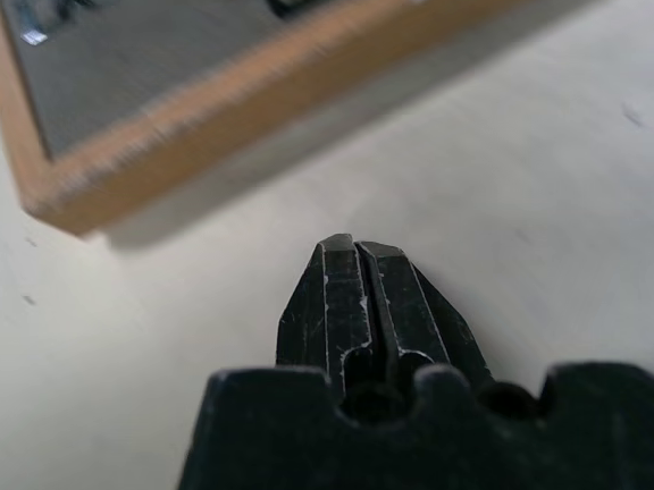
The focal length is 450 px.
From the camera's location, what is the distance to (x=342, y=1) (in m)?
0.113

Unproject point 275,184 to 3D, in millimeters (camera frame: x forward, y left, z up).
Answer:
(124, 14, 17)

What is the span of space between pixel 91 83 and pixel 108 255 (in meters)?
0.050

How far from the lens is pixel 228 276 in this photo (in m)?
0.118

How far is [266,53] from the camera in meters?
0.107

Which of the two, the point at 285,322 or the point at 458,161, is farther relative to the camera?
the point at 458,161

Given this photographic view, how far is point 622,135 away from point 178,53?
0.397 feet

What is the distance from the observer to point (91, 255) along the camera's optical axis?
0.127 metres

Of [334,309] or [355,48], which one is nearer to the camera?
[334,309]

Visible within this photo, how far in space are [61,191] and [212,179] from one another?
0.038m

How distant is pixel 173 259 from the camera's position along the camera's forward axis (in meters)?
0.123

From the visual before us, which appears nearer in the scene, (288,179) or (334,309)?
(334,309)

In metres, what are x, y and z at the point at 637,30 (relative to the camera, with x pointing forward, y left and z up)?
(0.123, -0.086, 0.060)

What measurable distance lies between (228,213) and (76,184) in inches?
1.49

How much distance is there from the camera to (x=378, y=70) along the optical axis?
126 millimetres

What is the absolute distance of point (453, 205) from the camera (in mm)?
114

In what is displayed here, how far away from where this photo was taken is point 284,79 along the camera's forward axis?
0.356 ft

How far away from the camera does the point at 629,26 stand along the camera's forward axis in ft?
0.406

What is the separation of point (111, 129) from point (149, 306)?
49 mm

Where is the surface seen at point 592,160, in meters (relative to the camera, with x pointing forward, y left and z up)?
(0.112, -0.067, 0.021)

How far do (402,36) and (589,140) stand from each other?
5.5 cm
